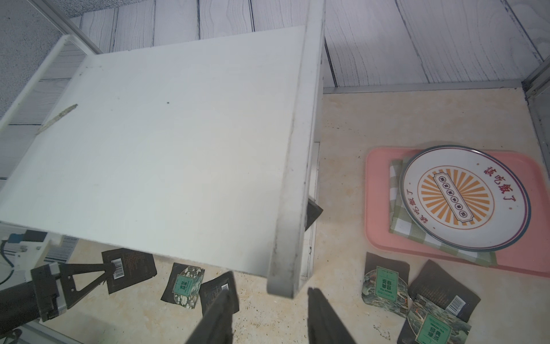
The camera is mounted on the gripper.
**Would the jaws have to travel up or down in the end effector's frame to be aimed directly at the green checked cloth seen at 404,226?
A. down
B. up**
A

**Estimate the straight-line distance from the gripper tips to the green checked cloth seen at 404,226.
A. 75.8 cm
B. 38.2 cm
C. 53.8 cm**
B

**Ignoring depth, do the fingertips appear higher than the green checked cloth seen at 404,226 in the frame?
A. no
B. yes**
A

